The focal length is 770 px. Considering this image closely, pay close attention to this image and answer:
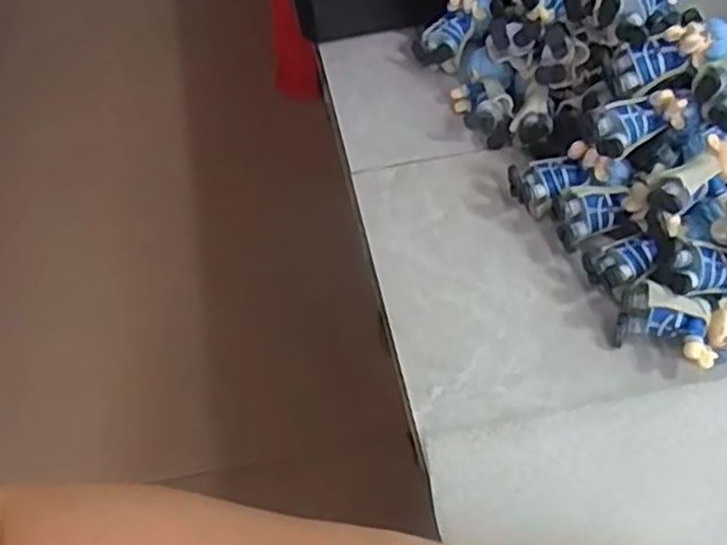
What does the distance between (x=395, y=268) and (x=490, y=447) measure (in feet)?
0.371

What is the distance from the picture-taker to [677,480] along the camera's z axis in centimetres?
30.4

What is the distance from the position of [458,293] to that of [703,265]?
0.115m

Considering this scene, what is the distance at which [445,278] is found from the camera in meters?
0.382

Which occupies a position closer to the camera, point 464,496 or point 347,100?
point 464,496

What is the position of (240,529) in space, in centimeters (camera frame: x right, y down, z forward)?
(-4.6, 9.7, 28.8)

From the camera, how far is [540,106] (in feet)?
1.363

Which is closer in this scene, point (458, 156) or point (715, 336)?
point (715, 336)

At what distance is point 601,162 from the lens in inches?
15.14

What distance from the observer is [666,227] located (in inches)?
13.56

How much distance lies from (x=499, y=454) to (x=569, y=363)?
0.060m

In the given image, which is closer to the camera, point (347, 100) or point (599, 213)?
point (599, 213)

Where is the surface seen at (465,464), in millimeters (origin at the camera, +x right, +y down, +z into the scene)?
(43, 80, 312)

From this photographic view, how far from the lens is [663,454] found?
1.017ft

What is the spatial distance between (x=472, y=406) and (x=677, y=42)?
0.660 feet

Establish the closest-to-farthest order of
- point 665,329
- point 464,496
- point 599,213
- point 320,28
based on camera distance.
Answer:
point 464,496, point 665,329, point 599,213, point 320,28

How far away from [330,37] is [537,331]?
9.63 inches

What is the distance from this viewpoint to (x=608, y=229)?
1.245 feet

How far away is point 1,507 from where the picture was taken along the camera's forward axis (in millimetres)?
308

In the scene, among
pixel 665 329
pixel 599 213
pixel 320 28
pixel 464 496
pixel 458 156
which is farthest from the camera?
pixel 320 28

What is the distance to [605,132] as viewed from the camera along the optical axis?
0.372 m

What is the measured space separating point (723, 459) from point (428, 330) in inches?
5.59

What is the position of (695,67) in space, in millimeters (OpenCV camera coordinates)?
(161, -99, 366)
